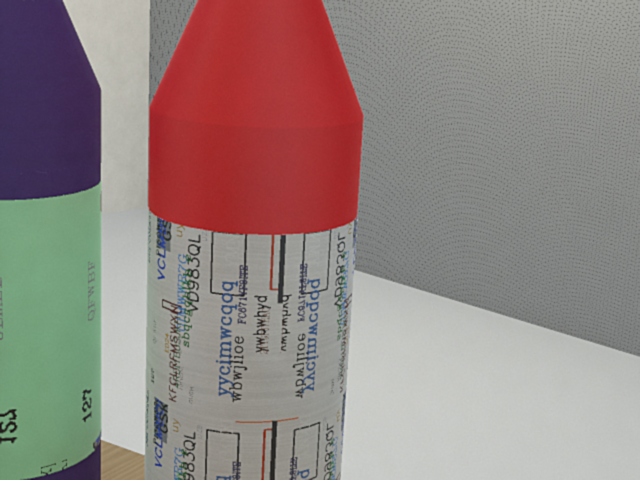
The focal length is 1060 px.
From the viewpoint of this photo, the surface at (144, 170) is 13.4 ft away.
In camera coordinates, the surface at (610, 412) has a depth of 8.0 ft.
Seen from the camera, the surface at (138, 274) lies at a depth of 10.7 ft.
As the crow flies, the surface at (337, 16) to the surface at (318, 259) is 10.0 ft.
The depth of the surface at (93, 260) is 1.4 ft.
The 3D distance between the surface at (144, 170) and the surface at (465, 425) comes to 7.0 ft.
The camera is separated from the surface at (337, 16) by 10.9 ft.
